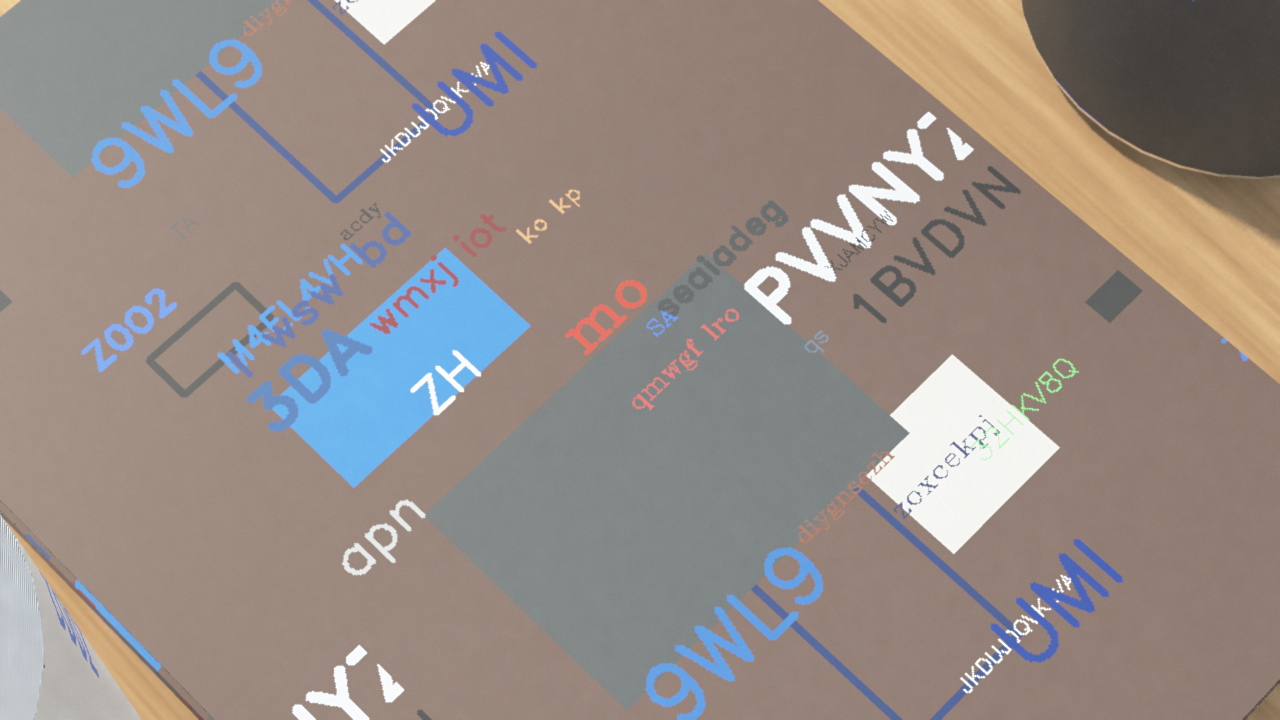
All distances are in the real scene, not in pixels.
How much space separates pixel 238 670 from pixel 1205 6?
174 millimetres

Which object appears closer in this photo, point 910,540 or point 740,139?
point 910,540

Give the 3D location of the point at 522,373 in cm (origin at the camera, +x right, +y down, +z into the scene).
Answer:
(-1.8, 0.2, 42.3)

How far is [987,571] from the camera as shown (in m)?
0.409

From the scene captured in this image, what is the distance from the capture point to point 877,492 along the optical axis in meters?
0.414

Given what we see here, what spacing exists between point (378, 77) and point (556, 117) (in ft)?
0.100

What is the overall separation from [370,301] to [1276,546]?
146mm

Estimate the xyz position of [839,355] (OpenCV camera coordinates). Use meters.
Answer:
(0.031, -0.001, 0.423)

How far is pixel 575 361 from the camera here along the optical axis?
0.424 meters

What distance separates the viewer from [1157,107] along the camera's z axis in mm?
428

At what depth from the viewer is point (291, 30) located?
17.62 inches

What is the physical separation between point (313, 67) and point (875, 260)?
0.098 meters

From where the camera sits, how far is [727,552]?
1.348 ft

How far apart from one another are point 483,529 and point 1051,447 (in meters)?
0.088

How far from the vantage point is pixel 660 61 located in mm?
444

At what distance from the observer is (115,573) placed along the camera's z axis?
411mm

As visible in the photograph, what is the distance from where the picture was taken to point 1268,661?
40.3cm

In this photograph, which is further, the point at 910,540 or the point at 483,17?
the point at 483,17

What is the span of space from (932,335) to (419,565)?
0.088 metres

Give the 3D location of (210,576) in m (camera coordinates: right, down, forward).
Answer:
(-0.065, 0.033, 0.411)

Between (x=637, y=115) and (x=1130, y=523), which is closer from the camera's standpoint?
(x=1130, y=523)
